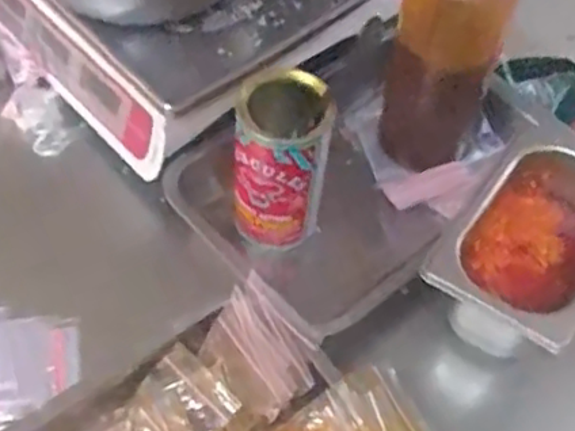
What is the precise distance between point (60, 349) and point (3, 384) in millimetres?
51

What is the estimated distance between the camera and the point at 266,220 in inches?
24.54

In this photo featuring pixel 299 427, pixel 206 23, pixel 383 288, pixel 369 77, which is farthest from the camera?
pixel 369 77

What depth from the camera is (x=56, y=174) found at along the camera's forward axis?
0.729 m

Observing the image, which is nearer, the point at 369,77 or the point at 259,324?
the point at 259,324

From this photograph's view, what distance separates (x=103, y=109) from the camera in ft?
2.275

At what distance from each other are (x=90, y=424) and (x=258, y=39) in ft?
1.137

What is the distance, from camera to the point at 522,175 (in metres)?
0.626

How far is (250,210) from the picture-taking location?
622 mm

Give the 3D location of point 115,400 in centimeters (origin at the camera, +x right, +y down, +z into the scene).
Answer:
(-12.4, 13.4, 55.9)

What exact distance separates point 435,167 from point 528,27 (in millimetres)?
1942

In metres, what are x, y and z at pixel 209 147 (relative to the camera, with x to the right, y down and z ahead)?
(-0.066, -0.058, 0.660)

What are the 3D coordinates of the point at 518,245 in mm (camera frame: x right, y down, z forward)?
(182, 24, 616)

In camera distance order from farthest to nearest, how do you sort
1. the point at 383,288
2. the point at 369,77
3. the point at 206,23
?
the point at 369,77
the point at 206,23
the point at 383,288

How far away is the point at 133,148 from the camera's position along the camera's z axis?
2.205 feet

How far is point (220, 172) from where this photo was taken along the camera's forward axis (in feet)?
2.189

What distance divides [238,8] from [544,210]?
310 mm

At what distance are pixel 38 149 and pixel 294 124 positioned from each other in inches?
10.77

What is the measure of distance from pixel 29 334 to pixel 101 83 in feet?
0.747

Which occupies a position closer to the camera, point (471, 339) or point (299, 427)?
point (299, 427)

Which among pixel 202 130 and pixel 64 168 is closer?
pixel 202 130

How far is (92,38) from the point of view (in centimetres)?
66.6

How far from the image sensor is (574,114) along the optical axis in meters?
1.108
